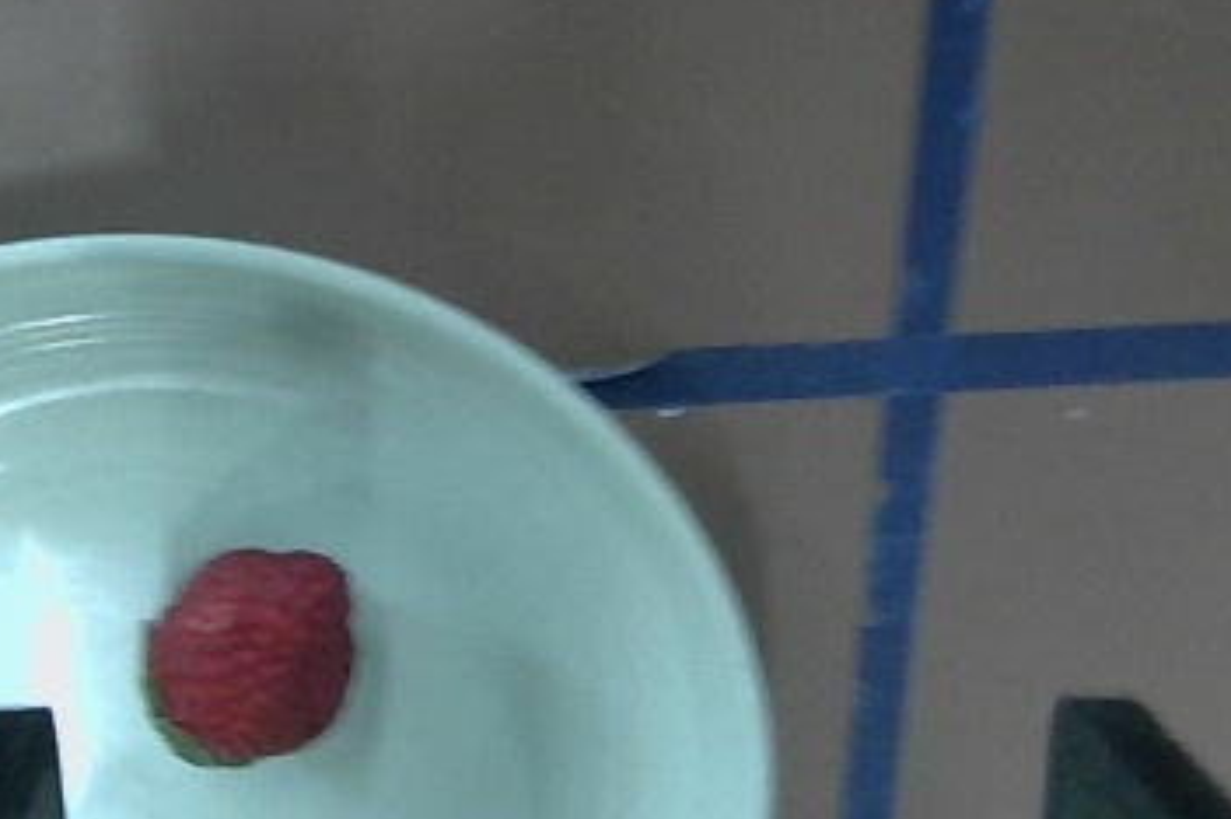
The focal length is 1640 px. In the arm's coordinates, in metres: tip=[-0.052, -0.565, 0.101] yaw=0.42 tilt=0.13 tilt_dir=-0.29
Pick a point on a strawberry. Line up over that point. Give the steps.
Strawberry: pixel (246, 666)
Where the gripper would land: (464, 423)
Gap right in the picture ≈ -0.033 m
Gap up in the picture ≈ -0.030 m
Picture right, in the arm's axes = (cos(yaw), sin(yaw)) = (cos(0.42), sin(0.42)) = (0.913, 0.408)
Picture up, in the arm's axes = (-sin(yaw), cos(yaw)) = (-0.408, 0.913)
Move = gap right × picture right + gap up × picture up = -0.033 × (0.913, 0.408) + (-0.030) × (-0.408, 0.913) = (-0.018, -0.041) m
New position = tip + move = (-0.052, -0.565) + (-0.018, -0.041) = (-0.070, -0.606) m
Distance to move = √((-0.018)² + (-0.041)²) = 0.045 m
Lined up already (within 0.02 m)? 0.045 ≥ 0.02, so no
